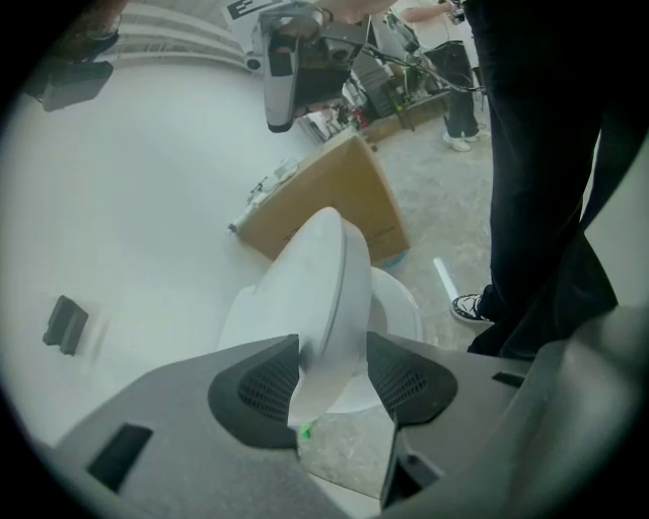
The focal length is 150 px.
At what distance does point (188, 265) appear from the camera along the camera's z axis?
1.813 ft

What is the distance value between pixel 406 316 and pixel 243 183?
1257 millimetres

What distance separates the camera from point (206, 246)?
0.65 m

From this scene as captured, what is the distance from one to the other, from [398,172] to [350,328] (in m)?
1.70

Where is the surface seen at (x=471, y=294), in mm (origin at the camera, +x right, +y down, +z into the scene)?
(585, 144, 493)

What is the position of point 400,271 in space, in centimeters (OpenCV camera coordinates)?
(38.6, 6.3, 79.6)

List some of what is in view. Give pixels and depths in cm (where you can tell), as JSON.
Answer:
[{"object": "seat", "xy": [401, 303], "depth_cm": 25.3}, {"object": "lid", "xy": [326, 273]}]

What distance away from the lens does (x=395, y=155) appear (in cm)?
161.8

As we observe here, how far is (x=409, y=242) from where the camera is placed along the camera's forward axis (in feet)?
2.64

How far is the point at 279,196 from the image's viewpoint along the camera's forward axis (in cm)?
63.6

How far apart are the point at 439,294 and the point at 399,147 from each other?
6.843 ft

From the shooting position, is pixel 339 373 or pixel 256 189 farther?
pixel 256 189

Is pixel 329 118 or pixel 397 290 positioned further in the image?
pixel 329 118

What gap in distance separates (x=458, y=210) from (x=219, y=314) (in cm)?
142.6

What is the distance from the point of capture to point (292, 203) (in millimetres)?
659

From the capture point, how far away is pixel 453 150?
104.3 centimetres

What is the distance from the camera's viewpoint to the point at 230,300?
682 mm

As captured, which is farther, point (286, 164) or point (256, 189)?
point (286, 164)
